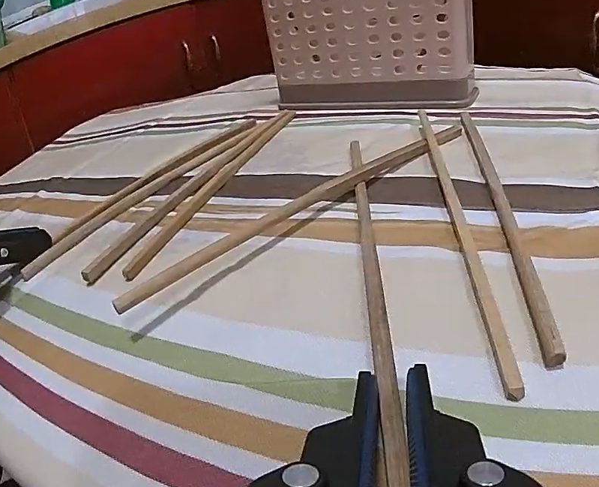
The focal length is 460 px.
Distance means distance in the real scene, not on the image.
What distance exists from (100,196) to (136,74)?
64.2 cm

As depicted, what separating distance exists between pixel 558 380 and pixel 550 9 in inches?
27.61

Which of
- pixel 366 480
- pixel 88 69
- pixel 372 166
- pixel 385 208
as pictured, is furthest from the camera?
pixel 88 69

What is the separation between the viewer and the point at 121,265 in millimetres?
232

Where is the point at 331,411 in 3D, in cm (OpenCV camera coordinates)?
(0.8, 4.9, 12.8)

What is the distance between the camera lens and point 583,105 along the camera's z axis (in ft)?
1.005

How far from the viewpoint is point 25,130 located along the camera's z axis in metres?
0.788

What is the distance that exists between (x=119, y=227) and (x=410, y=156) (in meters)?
0.184

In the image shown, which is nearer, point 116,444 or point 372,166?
point 116,444

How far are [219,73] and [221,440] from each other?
37.29 inches

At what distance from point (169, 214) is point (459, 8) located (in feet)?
0.851

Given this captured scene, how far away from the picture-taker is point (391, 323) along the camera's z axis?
0.502 feet

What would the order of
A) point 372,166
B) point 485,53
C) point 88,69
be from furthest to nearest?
point 88,69 > point 485,53 > point 372,166

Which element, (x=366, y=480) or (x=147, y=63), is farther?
(x=147, y=63)

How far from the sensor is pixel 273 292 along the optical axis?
0.601ft

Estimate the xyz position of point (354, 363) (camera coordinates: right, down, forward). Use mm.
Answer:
(17, 38, 141)

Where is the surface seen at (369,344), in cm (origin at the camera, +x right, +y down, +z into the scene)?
(2.3, 3.3, 14.8)

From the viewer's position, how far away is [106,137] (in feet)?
1.684

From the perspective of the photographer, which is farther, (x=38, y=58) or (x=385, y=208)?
(x=38, y=58)

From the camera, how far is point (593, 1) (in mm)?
511

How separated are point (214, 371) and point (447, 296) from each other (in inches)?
3.42

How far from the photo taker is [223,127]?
41.2cm

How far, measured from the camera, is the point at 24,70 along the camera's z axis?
740 mm
